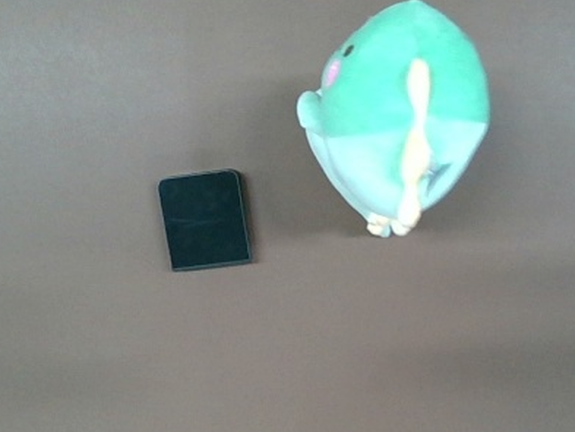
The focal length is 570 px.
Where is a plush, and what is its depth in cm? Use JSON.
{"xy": [401, 116], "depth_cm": 31.5}
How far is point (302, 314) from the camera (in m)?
0.534
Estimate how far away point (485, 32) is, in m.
0.474
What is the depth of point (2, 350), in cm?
54.5
